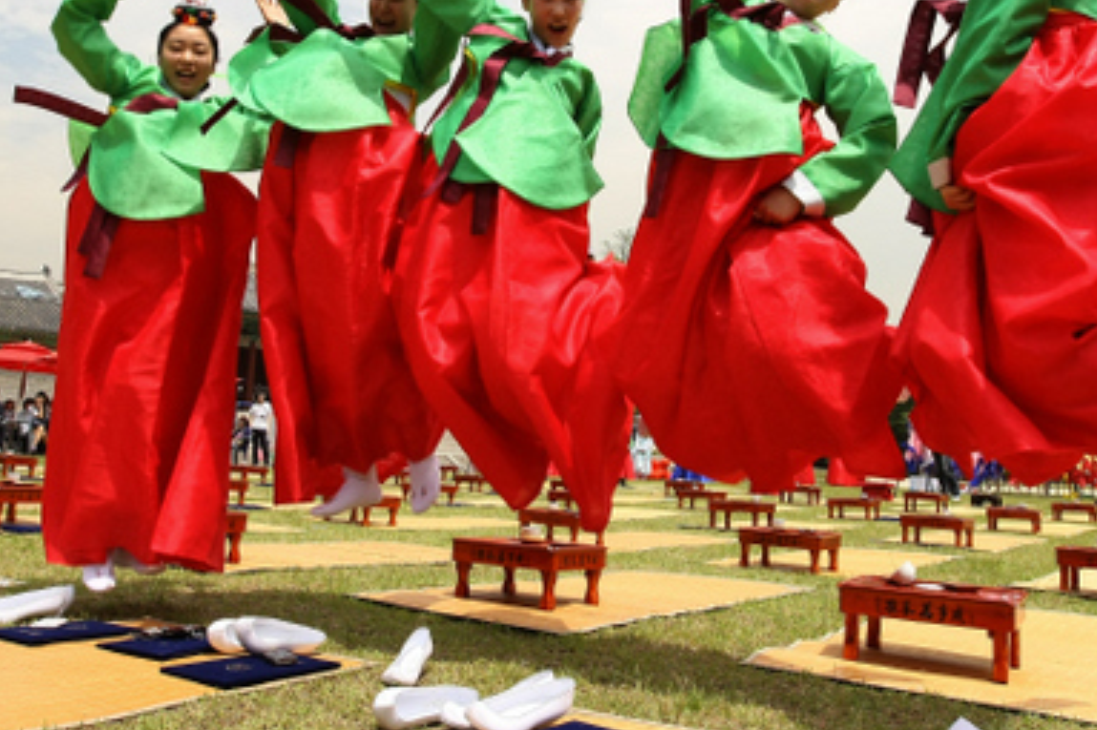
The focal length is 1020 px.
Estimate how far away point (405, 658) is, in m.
3.38
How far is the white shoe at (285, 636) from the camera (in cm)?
367.2
